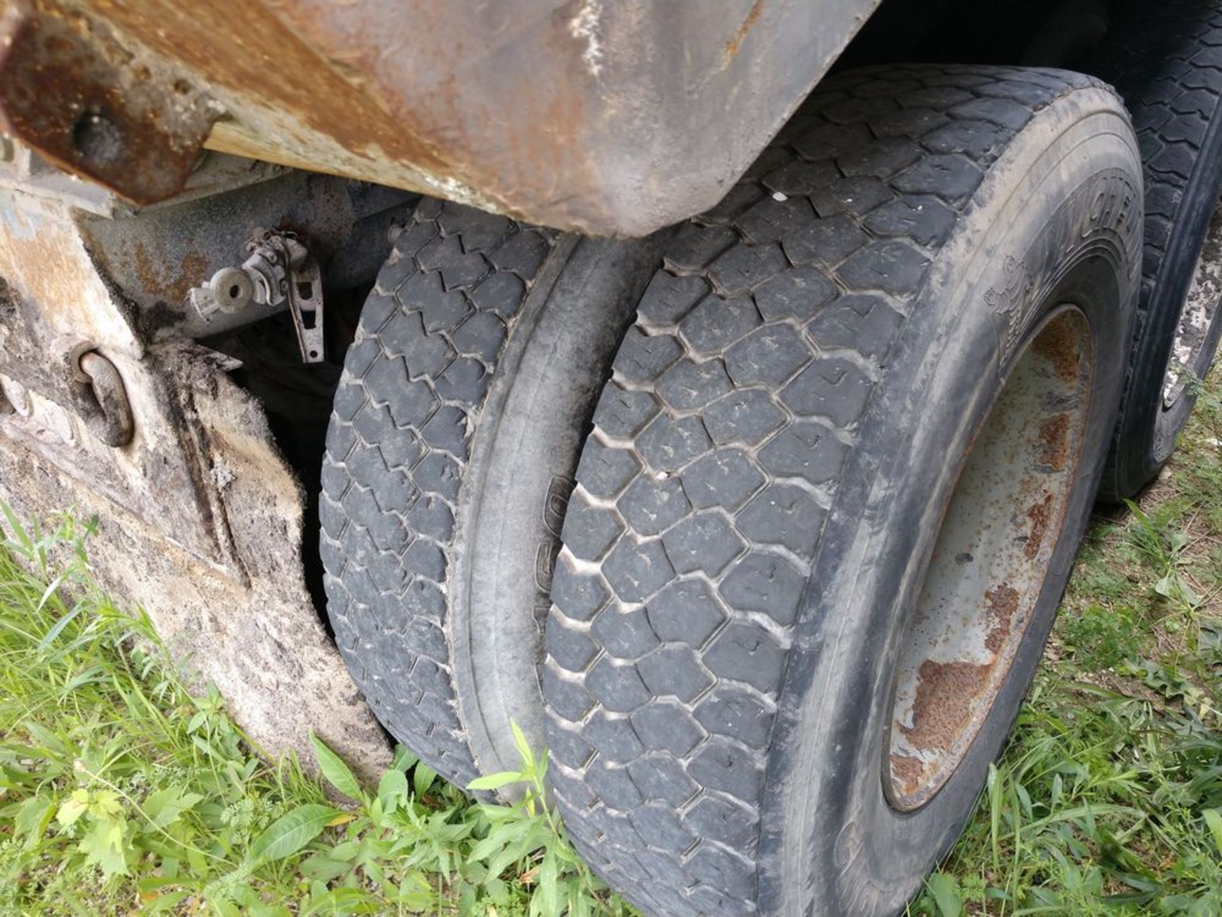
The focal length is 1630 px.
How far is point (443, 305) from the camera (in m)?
1.450
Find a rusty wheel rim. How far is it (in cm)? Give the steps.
Position in the image: (990, 559)
Edges: (902, 809), (1074, 309)
Size in pixels = sqrt((1074 - 902)^2 + (809 - 309)^2) = 529 px
True size ≈ 56.0 cm
Depth = focal length * true size / size in pixels = 1630 * 56.0 / 529 = 172.6 cm
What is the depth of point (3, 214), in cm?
150.9
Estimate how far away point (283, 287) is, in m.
1.525
